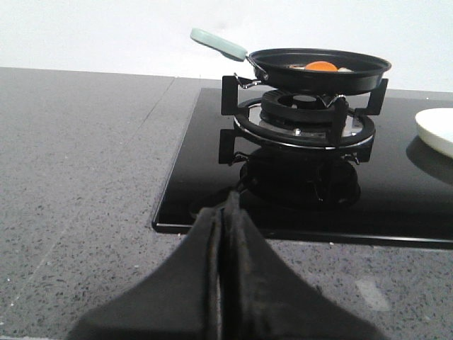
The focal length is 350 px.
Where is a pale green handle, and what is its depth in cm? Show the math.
Position in the image: (217, 42)
Edges: (191, 32), (246, 57)
Size in pixels = sqrt((246 - 191)^2 + (57 - 32)^2) = 60 px
True size: about 6.3 cm
Distance = focal length * true size / size in pixels = 350 * 6.3 / 60 = 36.8 cm
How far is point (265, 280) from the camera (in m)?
0.07
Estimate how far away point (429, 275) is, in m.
0.22
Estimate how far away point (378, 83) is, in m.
0.39
